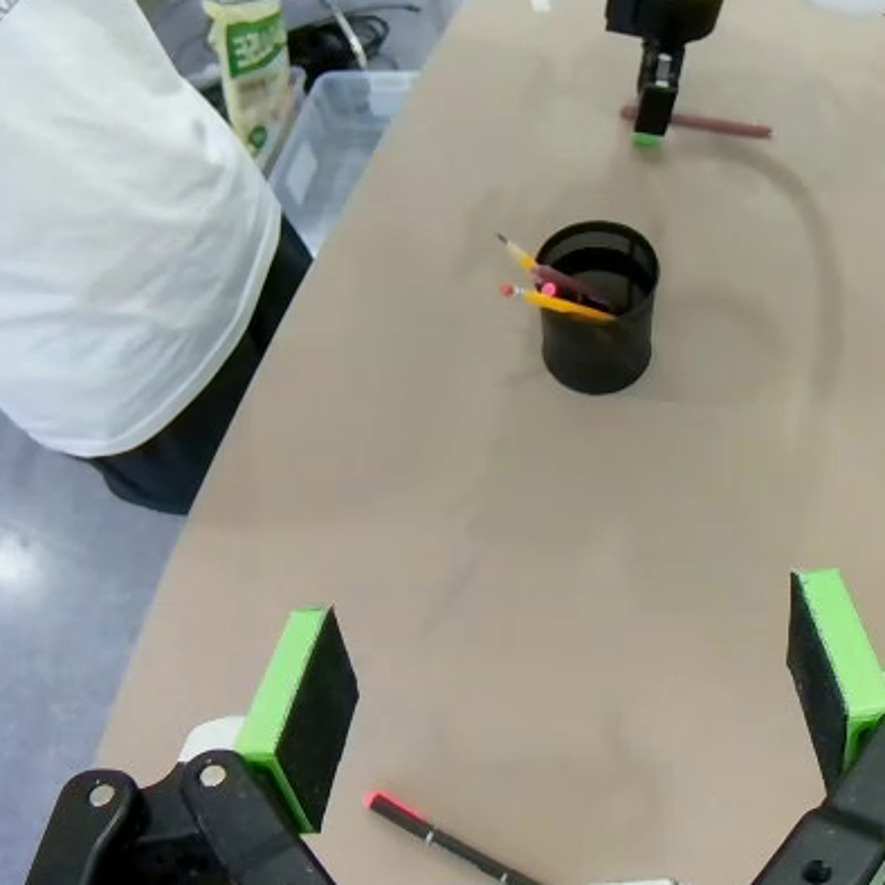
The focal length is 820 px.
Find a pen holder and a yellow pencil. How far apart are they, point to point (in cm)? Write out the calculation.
Pen holder: pixel (594, 356), depth ≈ 55.3 cm
Yellow pencil: pixel (564, 308), depth ≈ 51.3 cm
Offset in the image plane ≈ 3.5 cm
Depth offset = 55.3 − 51.3 = 4.0 cm
Total distance = √(offset in the image plane² + depth offset²) = √(3.5² + 4.0²) = 5.3 cm
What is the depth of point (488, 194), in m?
0.69
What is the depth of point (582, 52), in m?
0.78
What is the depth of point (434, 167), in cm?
71.2
